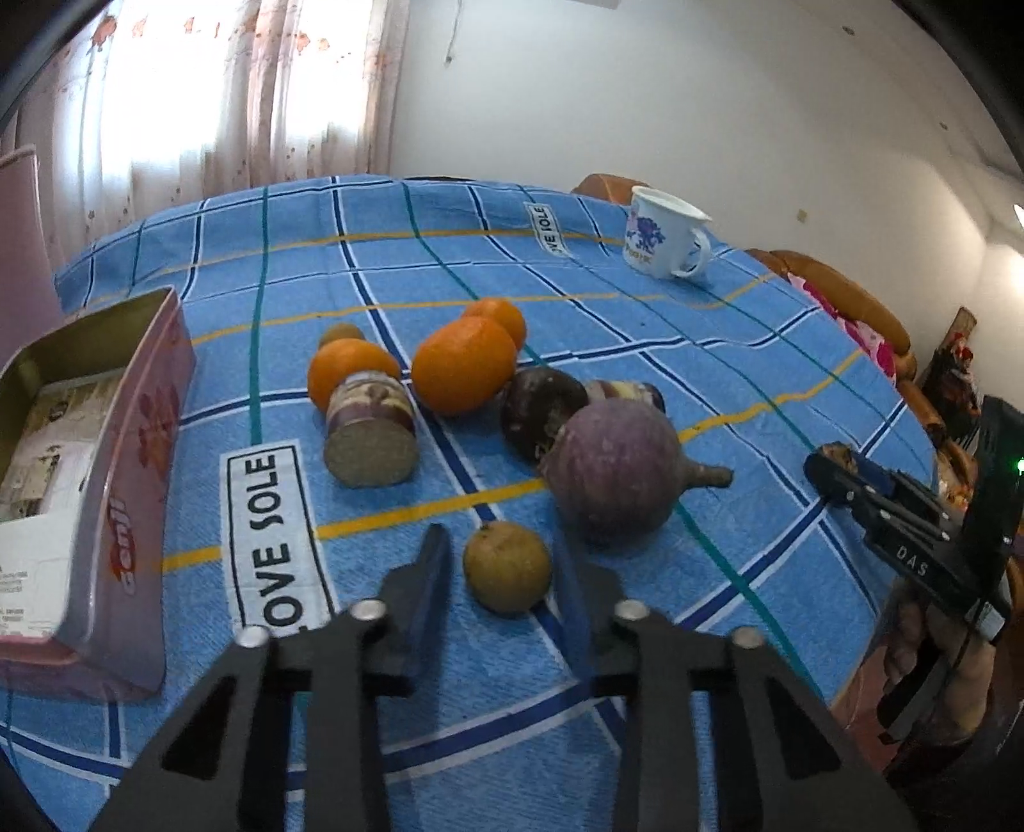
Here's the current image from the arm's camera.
Tracing a straight line with your finger from the white mug near <663, 226> toward the small round brown-green fruit near <506, 561>, do you move left or right? left
Imagine looking back at the camera from the far side of the scene. Would the white mug near <663, 226> be on your right or left compared to the small round brown-green fruit near <506, 561>? left
Measuring distance in pixels from the image's bottom edge, which of the small round brown-green fruit near <506, 561> or the white mug near <663, 226> is closer? the small round brown-green fruit
